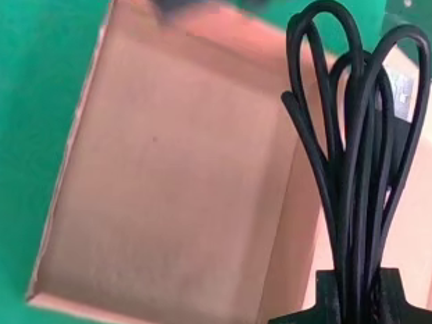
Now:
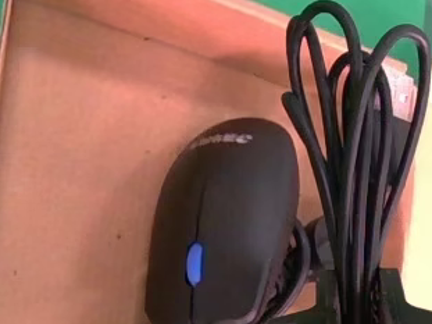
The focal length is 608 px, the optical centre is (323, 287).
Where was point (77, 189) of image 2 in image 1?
[137, 106]
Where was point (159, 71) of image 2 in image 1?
[193, 50]
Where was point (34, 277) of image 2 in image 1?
[107, 148]
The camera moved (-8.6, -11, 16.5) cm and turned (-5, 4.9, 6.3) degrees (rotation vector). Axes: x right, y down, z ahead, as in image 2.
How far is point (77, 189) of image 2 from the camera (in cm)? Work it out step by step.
Match in image 1: (137, 106)
Lens distortion: small
Without the rotation = (137, 106) rotated by (5, -4.9, -6.3) degrees = (49, 66)
Parallax in y = 66 − 189 = -123 px
Pixels from centre = 66 − 287 = -221 px
Depth = (focal length × move down − pixels from centre × move ahead) ÷ parallax = (608 × (-11) − (-221) × 16.5) ÷ (-123) = (-6688 − (-3646.5)) ÷ (-123) = -3041.5 ÷ (-123) = 24.7 cm
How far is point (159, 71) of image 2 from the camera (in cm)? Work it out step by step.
Match in image 1: (193, 50)
Lens distortion: small
Without the rotation = (193, 50) rotated by (5, -4.9, -6.3) degrees = (101, 0)
Parallax in y = 0 − 71 = -71 px
Pixels from centre = 0 − 287 = -287 px
Depth = (focal length × move down − pixels from centre × move ahead) ÷ parallax = (608 × (-11) − (-287) × 16.5) ÷ (-71) = (-6688 − (-4735.5)) ÷ (-71) = -1952.5 ÷ (-71) = 27.5 cm
